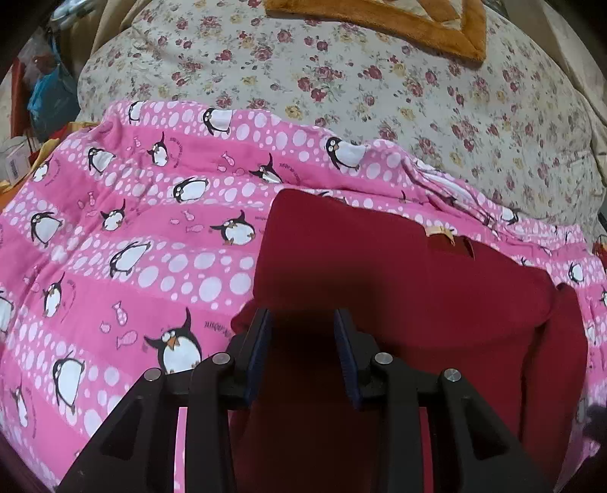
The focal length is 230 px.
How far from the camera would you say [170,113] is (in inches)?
10.87

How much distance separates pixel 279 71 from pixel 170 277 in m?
0.333

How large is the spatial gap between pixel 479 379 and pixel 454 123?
36.6 centimetres

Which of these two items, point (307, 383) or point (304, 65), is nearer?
point (307, 383)

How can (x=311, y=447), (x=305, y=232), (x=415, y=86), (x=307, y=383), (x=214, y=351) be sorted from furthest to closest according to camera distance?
(x=415, y=86), (x=305, y=232), (x=214, y=351), (x=307, y=383), (x=311, y=447)

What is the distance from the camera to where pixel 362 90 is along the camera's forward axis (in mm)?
276

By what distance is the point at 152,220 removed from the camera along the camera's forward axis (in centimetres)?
23.3

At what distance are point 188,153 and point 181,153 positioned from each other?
13mm

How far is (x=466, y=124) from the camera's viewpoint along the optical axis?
28.1 cm

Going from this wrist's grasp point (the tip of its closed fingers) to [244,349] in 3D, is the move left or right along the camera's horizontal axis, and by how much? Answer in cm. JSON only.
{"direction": "left", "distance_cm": 2.2}

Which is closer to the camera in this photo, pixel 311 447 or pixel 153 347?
pixel 311 447

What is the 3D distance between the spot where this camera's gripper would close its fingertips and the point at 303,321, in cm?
0.9

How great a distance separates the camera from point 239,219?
24.8 centimetres

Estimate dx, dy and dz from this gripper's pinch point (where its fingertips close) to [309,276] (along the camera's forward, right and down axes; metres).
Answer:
(0.028, 0.004, -0.020)

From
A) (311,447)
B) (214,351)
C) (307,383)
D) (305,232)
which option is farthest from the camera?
(305,232)

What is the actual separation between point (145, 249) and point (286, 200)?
5.89 inches

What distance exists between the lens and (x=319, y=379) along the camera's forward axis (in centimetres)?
11.9

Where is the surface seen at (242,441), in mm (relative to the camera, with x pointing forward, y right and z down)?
(92, -33, 100)

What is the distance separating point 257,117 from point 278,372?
299 mm

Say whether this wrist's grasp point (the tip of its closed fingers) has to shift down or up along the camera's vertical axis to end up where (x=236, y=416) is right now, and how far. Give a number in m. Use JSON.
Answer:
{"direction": "down", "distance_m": 0.058}

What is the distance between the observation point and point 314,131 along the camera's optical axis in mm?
267

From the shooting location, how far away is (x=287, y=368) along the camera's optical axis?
121 millimetres

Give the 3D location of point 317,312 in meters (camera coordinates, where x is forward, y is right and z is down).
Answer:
(0.141, 0.009, 0.036)

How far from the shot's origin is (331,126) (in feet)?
0.955

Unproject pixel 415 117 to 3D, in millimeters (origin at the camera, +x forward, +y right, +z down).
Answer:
(282, 171, -210)

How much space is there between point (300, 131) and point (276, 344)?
0.253 m
